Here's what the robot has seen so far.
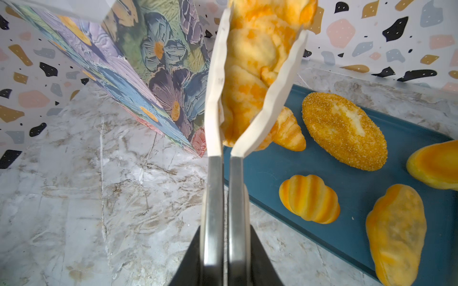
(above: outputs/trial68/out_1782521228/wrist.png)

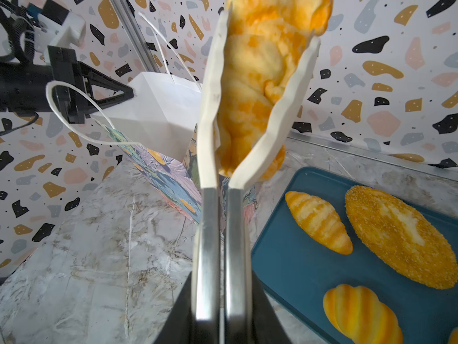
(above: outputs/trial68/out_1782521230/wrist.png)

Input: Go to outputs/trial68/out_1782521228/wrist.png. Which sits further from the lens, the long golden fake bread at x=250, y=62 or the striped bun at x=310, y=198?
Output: striped bun
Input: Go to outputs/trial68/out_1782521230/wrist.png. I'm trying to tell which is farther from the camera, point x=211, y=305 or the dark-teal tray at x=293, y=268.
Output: dark-teal tray at x=293, y=268
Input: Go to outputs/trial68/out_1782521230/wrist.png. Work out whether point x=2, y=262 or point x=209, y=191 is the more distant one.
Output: point x=2, y=262
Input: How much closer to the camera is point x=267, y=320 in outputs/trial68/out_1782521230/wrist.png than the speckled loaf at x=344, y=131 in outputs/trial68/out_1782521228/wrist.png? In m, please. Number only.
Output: 0.206
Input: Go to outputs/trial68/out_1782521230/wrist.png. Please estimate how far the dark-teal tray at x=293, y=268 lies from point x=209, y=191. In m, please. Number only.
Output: 0.334
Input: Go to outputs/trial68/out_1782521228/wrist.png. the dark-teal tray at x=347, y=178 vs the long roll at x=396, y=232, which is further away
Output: dark-teal tray
